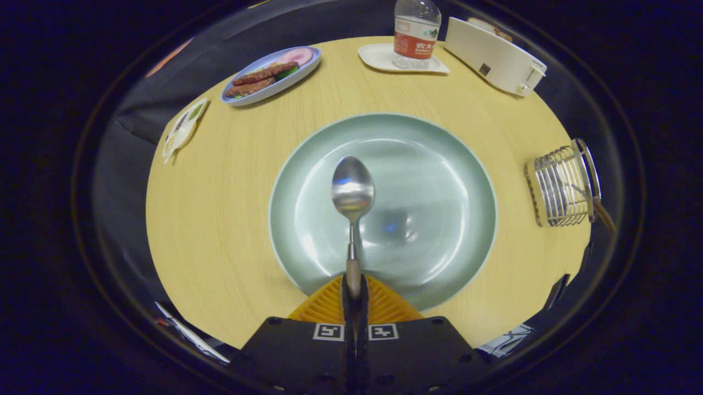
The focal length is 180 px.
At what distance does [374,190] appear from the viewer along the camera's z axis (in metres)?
0.159

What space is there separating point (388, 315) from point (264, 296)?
157 millimetres

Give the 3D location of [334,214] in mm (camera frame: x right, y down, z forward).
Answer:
(-20, 14, 160)

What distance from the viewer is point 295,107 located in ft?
0.658

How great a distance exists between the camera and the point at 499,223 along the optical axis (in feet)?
0.476

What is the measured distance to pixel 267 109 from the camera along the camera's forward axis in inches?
8.15

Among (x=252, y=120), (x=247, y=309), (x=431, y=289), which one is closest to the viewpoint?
(x=431, y=289)

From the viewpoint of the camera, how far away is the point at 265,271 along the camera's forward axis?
160mm

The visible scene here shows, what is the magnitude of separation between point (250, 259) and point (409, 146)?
22.3cm

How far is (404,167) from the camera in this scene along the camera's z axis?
0.162 metres

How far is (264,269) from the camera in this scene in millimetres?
161

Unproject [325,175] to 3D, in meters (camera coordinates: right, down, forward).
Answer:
(-0.030, -0.027, 0.165)

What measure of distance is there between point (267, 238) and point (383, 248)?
12.0cm

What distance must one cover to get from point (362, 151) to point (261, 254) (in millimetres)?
165

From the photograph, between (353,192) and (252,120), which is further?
(252,120)

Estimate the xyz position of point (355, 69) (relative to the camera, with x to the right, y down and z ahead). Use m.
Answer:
(-0.003, -0.246, 0.209)

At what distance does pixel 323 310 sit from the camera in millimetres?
82

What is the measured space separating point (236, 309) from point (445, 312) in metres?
0.267

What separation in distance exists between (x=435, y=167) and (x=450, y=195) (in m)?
0.035

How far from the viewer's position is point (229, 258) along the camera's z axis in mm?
167

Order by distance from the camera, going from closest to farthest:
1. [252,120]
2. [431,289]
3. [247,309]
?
1. [431,289]
2. [247,309]
3. [252,120]

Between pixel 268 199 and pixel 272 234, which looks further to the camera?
pixel 268 199

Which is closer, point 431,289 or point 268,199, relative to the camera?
point 431,289
